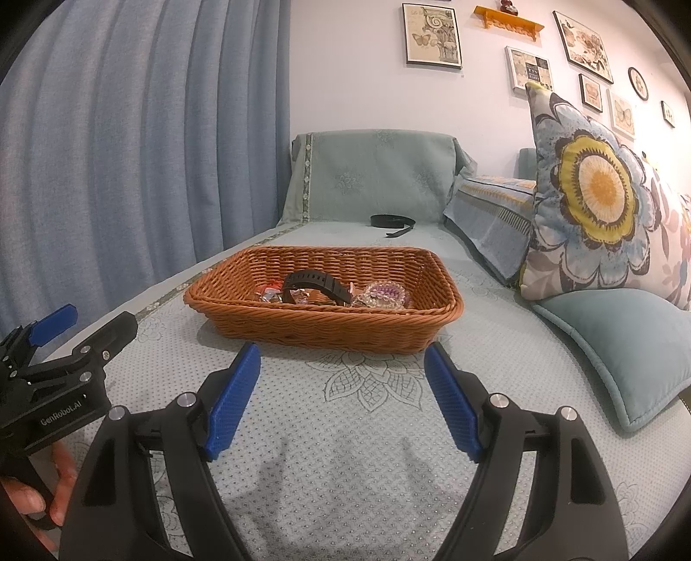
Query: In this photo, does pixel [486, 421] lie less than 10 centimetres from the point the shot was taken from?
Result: yes
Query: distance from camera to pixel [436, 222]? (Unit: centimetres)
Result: roughly 108.9 centimetres
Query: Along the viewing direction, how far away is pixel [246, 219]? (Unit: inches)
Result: roughly 37.5 inches
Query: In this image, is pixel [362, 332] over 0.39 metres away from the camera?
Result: no
